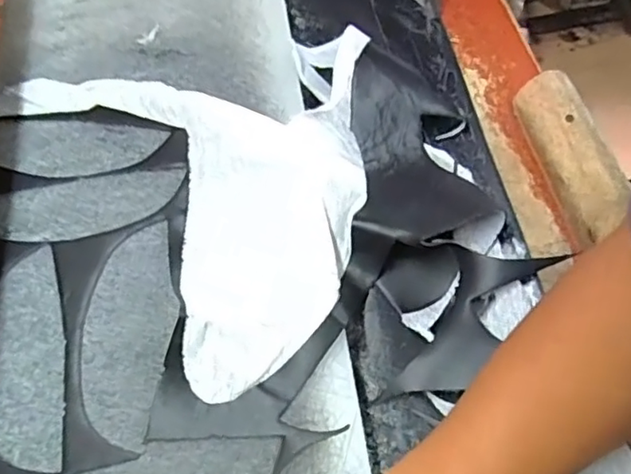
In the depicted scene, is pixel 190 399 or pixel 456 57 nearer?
pixel 190 399

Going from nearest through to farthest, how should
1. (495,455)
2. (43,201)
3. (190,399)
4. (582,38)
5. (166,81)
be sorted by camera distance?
(495,455)
(190,399)
(43,201)
(166,81)
(582,38)

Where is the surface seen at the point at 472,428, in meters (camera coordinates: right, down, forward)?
(0.083, 0.101, 0.315)

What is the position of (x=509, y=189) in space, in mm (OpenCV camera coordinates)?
(157, -38, 492)

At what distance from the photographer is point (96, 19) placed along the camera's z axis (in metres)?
0.625

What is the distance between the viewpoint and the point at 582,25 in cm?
202.2

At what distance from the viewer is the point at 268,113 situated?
1.766 feet

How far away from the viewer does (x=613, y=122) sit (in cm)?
181.5

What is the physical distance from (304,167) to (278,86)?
10.2cm

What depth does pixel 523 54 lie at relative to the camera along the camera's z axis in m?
0.565

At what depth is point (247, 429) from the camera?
0.389m

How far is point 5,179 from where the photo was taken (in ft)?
1.721

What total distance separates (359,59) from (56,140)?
0.275 metres

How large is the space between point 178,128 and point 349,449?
1.017 ft

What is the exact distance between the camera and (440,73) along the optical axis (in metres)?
0.562

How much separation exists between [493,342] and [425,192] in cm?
13.8

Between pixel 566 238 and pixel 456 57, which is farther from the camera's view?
pixel 456 57

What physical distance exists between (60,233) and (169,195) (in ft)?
0.293

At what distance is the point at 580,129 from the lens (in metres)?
0.472

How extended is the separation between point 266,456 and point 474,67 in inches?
15.52

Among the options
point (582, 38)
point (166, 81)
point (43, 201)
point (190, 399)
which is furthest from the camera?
point (582, 38)

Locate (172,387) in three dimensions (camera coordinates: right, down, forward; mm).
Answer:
(-95, 100, 406)

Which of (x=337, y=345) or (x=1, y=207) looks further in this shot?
(x=1, y=207)
